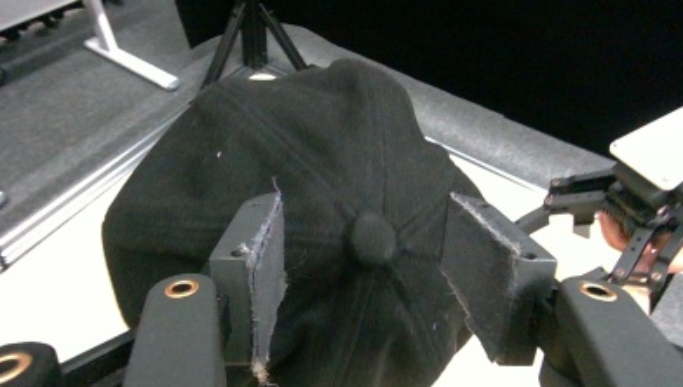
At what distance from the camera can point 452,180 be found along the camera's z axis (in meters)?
0.168

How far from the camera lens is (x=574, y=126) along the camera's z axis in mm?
1334

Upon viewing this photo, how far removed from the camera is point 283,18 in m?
1.692

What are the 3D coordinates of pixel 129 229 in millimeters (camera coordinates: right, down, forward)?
(-97, 16, 169)

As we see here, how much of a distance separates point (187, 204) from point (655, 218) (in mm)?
353

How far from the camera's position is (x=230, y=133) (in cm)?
17.0

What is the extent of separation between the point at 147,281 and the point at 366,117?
4.91 inches

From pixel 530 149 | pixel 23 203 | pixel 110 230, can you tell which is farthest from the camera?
pixel 530 149

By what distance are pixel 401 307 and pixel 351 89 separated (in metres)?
0.103

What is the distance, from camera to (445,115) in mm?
1623

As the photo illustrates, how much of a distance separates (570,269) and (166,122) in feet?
4.581

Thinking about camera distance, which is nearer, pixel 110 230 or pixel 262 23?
pixel 110 230

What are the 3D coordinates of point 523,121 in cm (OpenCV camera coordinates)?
(67.6, -26.9, 142.4)

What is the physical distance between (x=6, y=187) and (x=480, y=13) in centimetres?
161.3

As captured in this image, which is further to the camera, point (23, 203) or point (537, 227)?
point (23, 203)

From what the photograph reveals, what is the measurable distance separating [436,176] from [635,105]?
53.87 inches

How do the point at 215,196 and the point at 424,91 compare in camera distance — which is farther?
the point at 424,91

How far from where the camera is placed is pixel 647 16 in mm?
1035

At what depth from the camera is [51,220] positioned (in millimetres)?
1113

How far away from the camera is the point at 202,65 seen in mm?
1665

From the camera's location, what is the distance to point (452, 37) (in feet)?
4.409

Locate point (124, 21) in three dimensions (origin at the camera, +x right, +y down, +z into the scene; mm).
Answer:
(-1050, -831, 1800)

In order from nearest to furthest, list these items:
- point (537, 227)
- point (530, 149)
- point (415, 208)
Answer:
point (415, 208)
point (537, 227)
point (530, 149)
